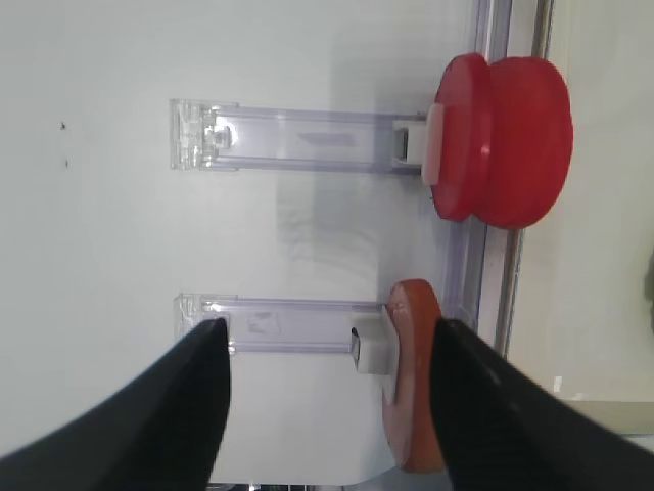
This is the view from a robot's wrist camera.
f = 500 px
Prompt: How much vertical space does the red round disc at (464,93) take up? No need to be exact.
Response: It's 8 cm tall.

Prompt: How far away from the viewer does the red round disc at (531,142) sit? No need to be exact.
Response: The depth is 22 cm.

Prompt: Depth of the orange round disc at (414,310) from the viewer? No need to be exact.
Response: I'd say 24 cm.

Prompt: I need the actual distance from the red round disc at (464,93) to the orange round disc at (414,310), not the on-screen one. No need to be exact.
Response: roughly 10 cm

